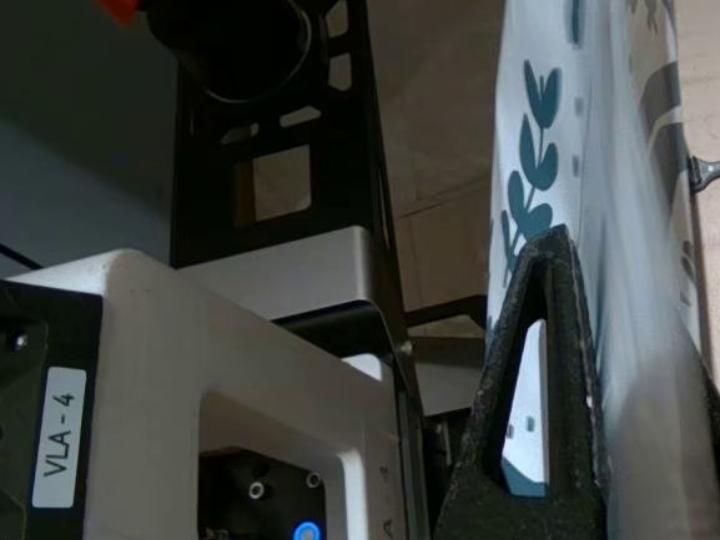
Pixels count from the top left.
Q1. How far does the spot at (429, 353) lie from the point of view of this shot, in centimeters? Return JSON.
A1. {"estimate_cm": 87.7}

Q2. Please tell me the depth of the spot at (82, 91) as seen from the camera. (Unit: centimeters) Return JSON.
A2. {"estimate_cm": 108.4}

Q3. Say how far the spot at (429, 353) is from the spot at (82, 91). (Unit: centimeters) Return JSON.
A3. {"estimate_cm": 55.8}

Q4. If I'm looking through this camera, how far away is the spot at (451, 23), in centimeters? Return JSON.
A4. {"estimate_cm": 139.2}

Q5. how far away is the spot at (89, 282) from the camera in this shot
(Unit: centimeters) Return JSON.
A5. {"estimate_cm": 27.3}

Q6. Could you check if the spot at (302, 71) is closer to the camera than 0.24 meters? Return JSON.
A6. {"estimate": false}

